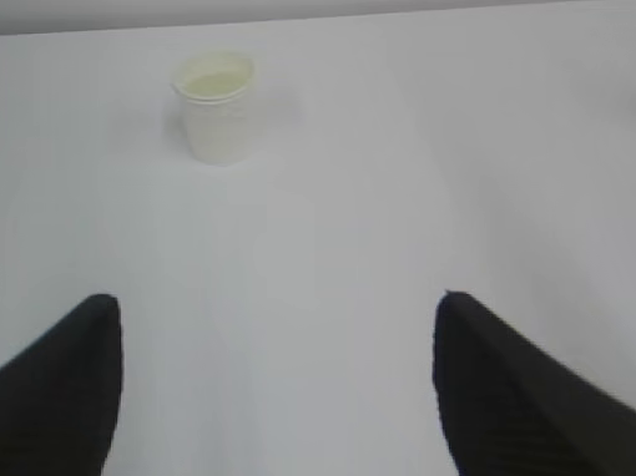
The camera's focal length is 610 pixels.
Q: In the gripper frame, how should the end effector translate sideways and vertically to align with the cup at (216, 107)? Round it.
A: left: 5 cm and down: 5 cm
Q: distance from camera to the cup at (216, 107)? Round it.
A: 50 cm
